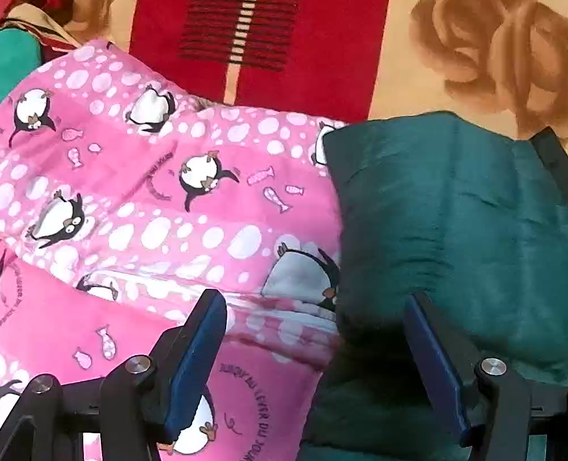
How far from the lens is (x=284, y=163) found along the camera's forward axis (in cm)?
26.3

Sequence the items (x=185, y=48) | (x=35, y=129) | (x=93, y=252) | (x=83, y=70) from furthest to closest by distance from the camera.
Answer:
(x=185, y=48)
(x=83, y=70)
(x=35, y=129)
(x=93, y=252)

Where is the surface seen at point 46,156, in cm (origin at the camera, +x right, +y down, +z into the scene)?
(-20.1, -5.9, 23.9)

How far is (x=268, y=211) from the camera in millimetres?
226

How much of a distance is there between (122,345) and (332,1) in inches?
12.73

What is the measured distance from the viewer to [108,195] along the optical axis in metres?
0.239

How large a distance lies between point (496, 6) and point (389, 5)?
105 millimetres

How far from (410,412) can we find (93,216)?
0.755 ft

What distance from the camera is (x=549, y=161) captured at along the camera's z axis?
0.798ft

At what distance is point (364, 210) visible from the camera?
195 mm

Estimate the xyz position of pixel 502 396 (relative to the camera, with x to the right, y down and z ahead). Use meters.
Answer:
(0.048, 0.038, 0.061)

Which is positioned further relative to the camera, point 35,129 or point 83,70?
point 83,70

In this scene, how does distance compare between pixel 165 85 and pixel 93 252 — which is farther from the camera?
pixel 165 85

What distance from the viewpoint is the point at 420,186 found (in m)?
0.187

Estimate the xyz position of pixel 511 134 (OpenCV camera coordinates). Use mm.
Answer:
(213, -90, 271)

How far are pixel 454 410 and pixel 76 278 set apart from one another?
0.225 meters

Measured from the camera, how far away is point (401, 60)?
0.274 metres

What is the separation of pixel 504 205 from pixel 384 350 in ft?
0.395

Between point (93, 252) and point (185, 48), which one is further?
point (185, 48)

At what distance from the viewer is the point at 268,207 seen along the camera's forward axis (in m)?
0.228

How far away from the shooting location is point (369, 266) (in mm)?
166

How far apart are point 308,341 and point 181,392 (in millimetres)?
111

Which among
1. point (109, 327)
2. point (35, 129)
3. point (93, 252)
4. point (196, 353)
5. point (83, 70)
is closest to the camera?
point (196, 353)
